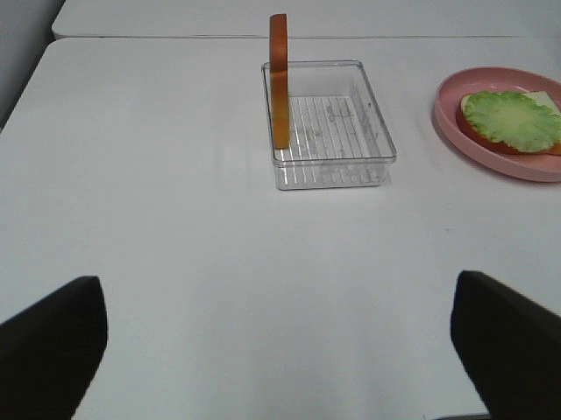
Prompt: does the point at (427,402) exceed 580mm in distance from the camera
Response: No.

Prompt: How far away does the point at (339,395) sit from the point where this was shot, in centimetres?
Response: 33.6cm.

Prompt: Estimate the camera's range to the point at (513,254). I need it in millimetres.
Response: 434mm.

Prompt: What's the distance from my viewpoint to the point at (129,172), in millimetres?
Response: 485mm.

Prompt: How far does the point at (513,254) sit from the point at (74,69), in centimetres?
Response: 59.6cm.

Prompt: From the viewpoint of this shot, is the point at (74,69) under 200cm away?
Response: Yes.

